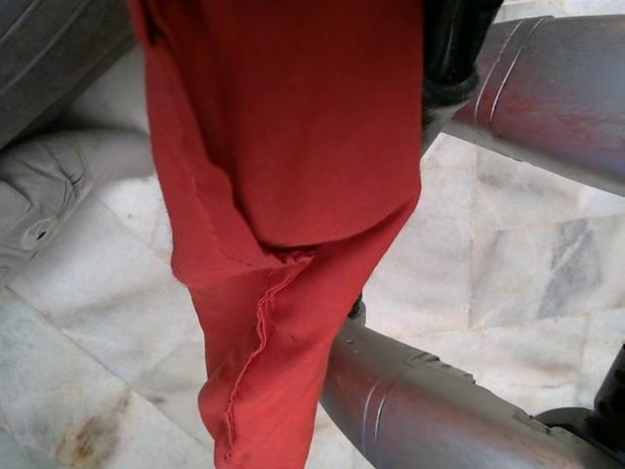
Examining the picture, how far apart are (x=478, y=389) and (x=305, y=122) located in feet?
0.933

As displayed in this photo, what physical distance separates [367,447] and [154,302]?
618 millimetres

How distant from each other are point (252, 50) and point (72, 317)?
89.8 cm

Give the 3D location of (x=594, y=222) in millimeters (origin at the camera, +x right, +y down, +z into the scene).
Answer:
(653, -24, 898)

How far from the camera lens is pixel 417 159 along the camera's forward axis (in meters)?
0.067

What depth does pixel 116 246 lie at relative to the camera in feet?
2.479

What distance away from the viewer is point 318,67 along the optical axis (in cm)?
6.2

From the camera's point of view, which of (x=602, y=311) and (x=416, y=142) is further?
(x=602, y=311)

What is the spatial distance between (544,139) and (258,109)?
0.227 m

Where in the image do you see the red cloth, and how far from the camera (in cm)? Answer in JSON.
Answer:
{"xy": [282, 196], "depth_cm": 6.6}

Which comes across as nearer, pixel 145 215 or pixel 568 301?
pixel 145 215

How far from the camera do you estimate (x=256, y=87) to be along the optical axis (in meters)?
0.063

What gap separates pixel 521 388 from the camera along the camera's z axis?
1.005 meters

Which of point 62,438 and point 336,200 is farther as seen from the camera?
point 62,438

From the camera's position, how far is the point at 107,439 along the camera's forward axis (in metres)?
0.876

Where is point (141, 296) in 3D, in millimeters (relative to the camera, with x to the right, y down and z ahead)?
(-357, 131, 793)

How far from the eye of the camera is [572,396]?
3.413 ft

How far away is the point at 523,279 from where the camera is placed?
35.99 inches
